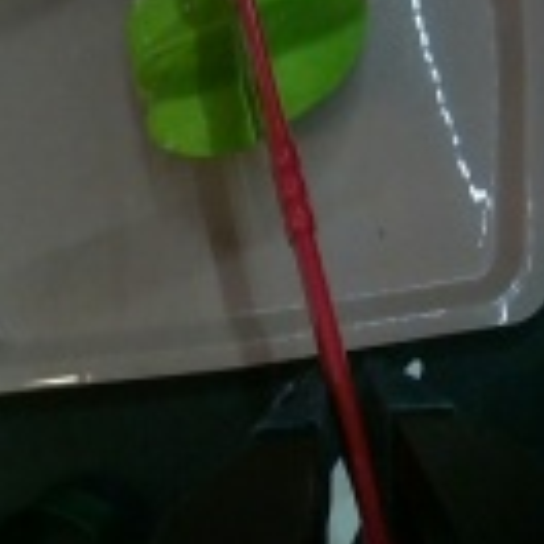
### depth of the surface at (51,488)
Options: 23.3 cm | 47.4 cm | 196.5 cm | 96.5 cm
23.3 cm

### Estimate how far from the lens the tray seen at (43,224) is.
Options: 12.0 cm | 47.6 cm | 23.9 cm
23.9 cm

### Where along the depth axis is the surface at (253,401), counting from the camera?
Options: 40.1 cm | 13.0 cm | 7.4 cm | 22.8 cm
22.8 cm

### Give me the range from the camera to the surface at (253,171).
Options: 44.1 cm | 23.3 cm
23.3 cm

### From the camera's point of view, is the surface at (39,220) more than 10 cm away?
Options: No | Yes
Yes

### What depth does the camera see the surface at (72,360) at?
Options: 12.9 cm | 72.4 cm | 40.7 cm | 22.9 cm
22.9 cm

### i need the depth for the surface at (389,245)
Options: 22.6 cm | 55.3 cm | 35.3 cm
22.6 cm

